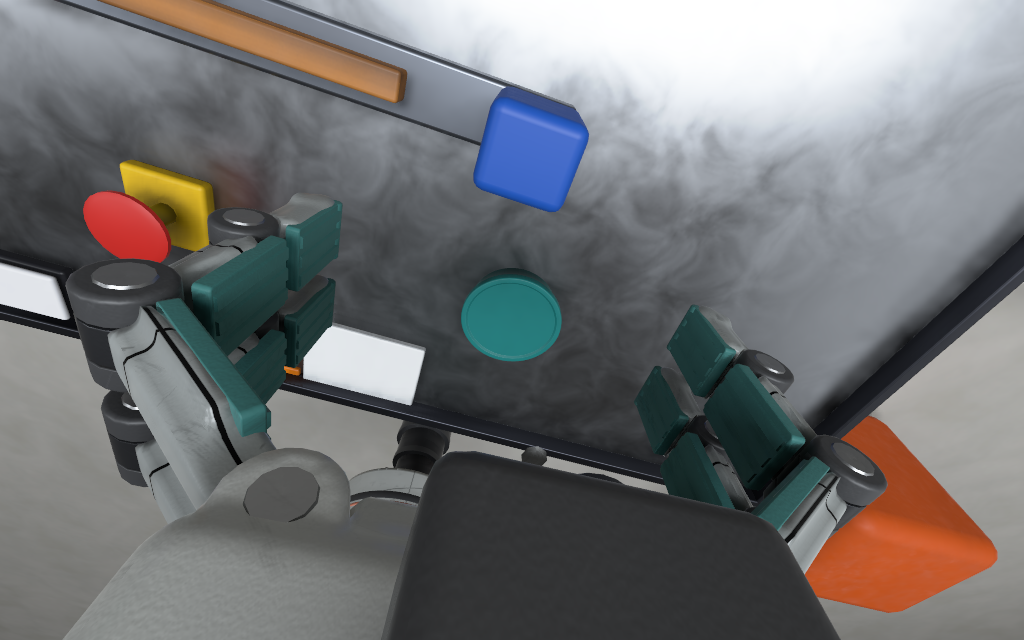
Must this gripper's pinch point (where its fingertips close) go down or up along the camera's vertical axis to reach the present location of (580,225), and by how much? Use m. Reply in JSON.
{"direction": "up", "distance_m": 0.090}

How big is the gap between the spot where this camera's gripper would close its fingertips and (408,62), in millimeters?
257

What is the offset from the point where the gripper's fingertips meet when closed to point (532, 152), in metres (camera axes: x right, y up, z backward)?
(0.014, 0.095, -0.092)

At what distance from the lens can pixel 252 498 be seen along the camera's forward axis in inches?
1.85

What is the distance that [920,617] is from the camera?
103.89 inches

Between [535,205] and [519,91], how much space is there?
7.9 cm

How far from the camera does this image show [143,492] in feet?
7.55

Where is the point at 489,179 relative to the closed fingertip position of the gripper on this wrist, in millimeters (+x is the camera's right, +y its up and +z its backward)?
(-12, 83, -102)

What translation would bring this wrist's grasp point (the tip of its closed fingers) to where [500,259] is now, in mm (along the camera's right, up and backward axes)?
(-10, 60, -280)

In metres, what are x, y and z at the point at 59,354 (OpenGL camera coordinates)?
(-1.900, -0.145, -1.750)

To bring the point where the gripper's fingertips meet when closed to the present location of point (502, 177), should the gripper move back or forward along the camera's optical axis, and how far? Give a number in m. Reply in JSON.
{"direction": "forward", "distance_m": 0.101}

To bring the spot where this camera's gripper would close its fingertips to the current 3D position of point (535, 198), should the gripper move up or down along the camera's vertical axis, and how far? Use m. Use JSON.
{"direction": "up", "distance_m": 0.073}

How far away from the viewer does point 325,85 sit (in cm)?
32.0

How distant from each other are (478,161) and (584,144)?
6.3 centimetres

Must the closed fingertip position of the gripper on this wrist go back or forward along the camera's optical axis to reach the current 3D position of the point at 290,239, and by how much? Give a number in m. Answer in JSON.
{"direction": "back", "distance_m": 0.042}

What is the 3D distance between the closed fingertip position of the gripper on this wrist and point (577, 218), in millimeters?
277

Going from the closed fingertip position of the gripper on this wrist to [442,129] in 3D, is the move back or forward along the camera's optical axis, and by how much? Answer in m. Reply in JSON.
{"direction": "forward", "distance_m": 0.183}

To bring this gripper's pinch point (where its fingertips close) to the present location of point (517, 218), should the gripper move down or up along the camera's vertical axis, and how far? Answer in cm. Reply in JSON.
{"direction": "up", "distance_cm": 9.6}

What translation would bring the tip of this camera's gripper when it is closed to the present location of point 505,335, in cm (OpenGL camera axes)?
(-0.5, -1.9, -29.2)

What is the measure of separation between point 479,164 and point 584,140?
63 millimetres
